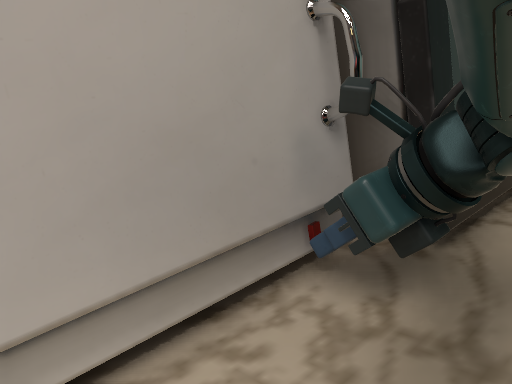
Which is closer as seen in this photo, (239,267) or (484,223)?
(239,267)

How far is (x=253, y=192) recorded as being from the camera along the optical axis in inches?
14.98

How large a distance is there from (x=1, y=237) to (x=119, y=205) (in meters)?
0.073

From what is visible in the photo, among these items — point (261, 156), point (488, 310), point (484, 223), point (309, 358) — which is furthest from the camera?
point (484, 223)

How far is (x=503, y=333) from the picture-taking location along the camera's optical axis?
0.980 ft

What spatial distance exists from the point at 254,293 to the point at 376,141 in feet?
0.676

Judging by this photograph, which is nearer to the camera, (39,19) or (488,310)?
(39,19)

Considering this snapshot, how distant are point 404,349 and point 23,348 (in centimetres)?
24.9

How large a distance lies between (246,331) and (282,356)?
0.050 m

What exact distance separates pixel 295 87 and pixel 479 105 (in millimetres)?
200

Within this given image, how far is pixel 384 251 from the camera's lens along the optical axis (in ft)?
1.543

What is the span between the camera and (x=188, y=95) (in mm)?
333

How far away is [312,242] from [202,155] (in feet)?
0.511

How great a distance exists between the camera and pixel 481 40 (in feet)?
0.574

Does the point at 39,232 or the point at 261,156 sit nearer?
the point at 39,232

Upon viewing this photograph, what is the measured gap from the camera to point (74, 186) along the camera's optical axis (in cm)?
28.1

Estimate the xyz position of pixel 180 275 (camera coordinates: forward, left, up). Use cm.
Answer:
(36.0, 6.1, -6.7)

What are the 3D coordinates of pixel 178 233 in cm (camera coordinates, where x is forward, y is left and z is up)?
(33.3, 5.8, -3.1)

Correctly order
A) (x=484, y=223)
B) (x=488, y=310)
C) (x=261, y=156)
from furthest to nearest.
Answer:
1. (x=484, y=223)
2. (x=261, y=156)
3. (x=488, y=310)

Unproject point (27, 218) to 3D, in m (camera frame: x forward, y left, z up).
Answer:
(0.264, 0.135, -0.016)

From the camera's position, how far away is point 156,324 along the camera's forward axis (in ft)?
1.139

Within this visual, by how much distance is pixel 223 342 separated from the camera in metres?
0.347

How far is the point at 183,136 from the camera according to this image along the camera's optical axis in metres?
0.332
